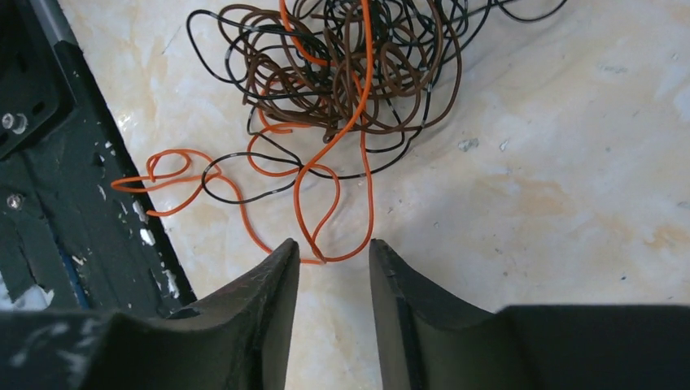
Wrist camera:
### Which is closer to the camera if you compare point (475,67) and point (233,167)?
point (475,67)

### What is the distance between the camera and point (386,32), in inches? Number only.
6.2

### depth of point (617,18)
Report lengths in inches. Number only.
5.7

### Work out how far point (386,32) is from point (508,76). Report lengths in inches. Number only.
2.3

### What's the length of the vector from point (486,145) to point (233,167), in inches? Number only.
5.1

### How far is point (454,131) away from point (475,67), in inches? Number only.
1.2

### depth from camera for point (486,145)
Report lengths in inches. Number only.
6.2

